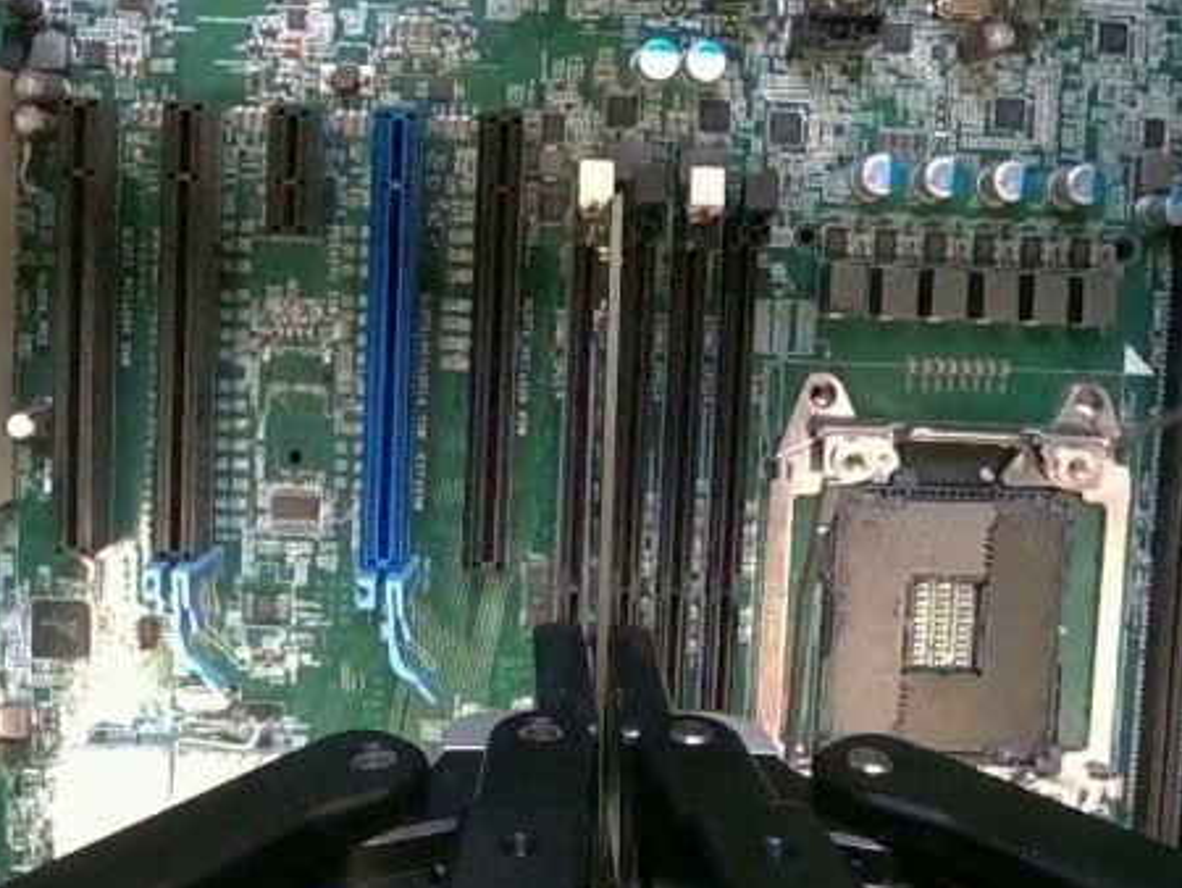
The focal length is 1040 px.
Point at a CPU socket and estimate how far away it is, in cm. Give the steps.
Position in the image: (957, 608)
Opposite edges: (759, 583), (1126, 597)
Size in the image = √((1126 − 759)² + (597 − 583)²) = 367 px
Real size ≈ 7.8 cm
Distance = focal length × real size ÷ size in the image = 1040 × 7.8 ÷ 367 = 22.1 cm
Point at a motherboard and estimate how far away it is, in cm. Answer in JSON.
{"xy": [303, 387], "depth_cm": 21.1}
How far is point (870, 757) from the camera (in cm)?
10.2
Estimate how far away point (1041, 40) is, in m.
0.21
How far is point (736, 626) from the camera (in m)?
0.21
